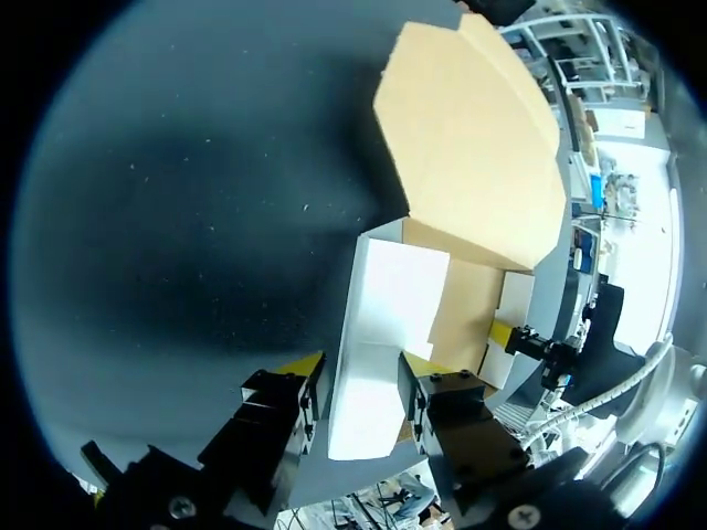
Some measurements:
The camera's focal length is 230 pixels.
true distance the point at (252,177) to the point at (202,348): 97 mm
the point at (464,322) camera range: 211 mm
the point at (244,105) distance from viewpoint: 89 mm
depth reading for the point at (202,348): 102 mm
the point at (319,448) depth: 155 mm
the point at (488,243) to the point at (252,177) depth separation: 42 mm
the point at (280,135) depth (from camera): 104 mm
the point at (280,135) distance from the point at (319,448): 231 mm
